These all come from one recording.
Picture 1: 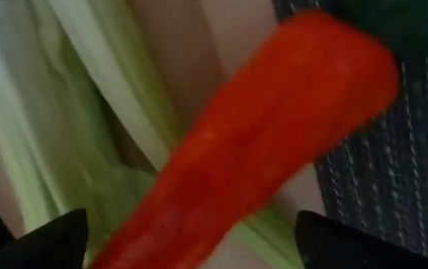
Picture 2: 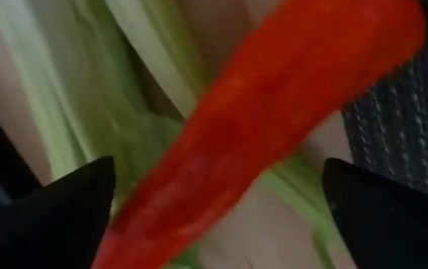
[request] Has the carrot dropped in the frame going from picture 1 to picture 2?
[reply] No.
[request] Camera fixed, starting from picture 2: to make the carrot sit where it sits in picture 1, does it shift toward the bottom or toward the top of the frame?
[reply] Toward the bottom.
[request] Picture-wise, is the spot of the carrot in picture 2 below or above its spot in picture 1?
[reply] Above.
